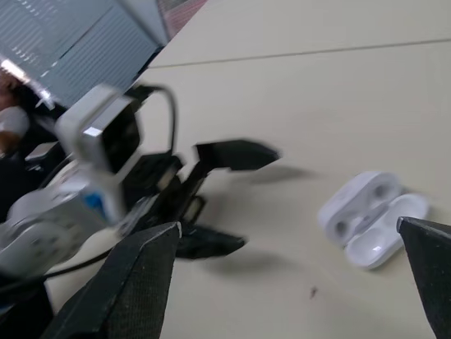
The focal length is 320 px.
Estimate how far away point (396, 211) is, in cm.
19.4
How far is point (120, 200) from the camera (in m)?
0.247
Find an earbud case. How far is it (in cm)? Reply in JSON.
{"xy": [360, 215], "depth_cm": 20.4}
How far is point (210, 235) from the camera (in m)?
0.211
